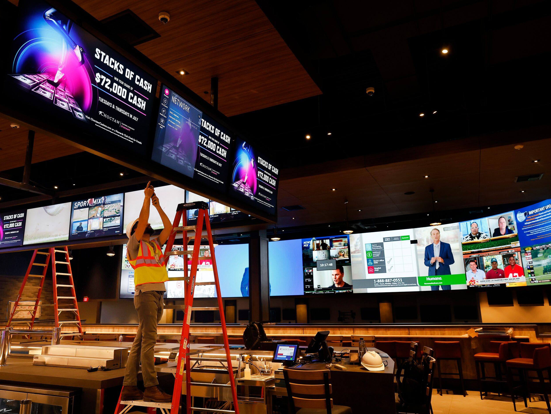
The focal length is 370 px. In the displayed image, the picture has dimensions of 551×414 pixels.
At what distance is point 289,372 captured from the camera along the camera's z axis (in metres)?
3.08

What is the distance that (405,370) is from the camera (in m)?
4.34

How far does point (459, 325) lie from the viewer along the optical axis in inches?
299

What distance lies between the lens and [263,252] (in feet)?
33.1

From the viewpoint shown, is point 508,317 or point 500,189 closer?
point 500,189

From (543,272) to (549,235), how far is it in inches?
34.5

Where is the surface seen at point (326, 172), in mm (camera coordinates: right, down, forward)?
(893, -615, 6644)

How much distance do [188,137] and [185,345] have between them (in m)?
1.61

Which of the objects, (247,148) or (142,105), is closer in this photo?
(142,105)

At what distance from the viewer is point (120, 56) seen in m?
2.40

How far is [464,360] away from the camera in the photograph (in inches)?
290

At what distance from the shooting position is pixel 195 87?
11.9 ft

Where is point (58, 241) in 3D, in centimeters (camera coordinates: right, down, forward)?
(-363, 58, 610)

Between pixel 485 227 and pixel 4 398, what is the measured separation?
10.4 meters

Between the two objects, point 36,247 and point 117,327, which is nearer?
point 36,247

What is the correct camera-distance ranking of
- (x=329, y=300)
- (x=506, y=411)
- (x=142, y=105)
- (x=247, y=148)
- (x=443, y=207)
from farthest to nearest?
(x=329, y=300)
(x=443, y=207)
(x=506, y=411)
(x=247, y=148)
(x=142, y=105)

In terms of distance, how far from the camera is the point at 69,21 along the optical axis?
2034 millimetres

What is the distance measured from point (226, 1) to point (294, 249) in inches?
390

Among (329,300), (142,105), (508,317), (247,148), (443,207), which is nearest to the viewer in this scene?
(142,105)

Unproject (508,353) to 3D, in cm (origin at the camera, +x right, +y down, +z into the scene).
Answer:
(399, 251, 651)

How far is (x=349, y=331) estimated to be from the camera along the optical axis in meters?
8.36

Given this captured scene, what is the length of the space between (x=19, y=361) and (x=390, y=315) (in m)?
11.7

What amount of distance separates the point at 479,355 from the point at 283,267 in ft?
21.0
